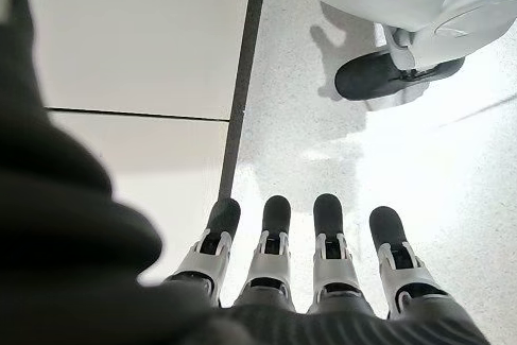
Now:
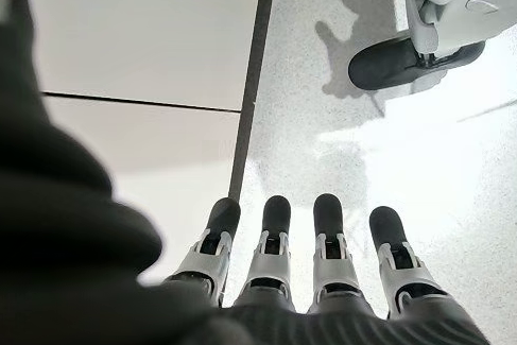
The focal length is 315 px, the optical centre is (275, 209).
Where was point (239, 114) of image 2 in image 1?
[228, 122]
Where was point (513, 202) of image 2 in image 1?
[493, 209]
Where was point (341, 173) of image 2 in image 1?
[328, 180]
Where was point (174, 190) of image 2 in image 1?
[163, 198]
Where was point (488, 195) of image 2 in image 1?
[470, 203]
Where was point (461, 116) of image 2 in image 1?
[443, 126]
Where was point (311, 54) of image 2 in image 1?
[299, 65]
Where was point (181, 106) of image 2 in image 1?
[169, 116]
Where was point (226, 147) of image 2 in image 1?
[215, 154]
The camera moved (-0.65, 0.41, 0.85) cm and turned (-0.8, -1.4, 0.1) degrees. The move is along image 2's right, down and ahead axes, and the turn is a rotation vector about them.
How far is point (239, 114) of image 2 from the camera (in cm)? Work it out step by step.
Match in image 1: (228, 122)
Lens distortion: small
Corrected for the turn = (228, 122) rotated by (0.8, 1.4, -0.1) degrees = (236, 118)
Shift in y = 118 - 114 = 4 px, too small to triangulate
Depth by eye ≈ 50.6 cm
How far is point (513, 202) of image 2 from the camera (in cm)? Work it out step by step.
Match in image 1: (493, 209)
Lens distortion: small
Corrected for the turn = (493, 209) rotated by (0.8, 1.4, -0.1) degrees = (505, 204)
Shift in x = 505 - 513 = -8 px, too small to triangulate
Depth by eye ≈ 47.4 cm
